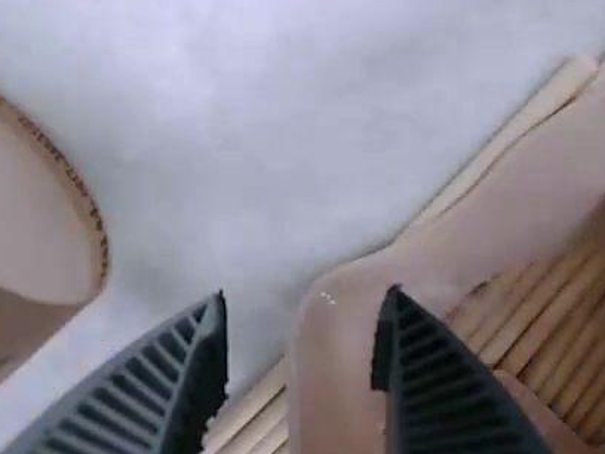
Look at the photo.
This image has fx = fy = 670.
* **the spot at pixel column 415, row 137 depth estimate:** 5.9 inches
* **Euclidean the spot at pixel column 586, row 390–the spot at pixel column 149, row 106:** 5.2 inches
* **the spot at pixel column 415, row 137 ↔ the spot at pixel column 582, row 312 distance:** 2.4 inches
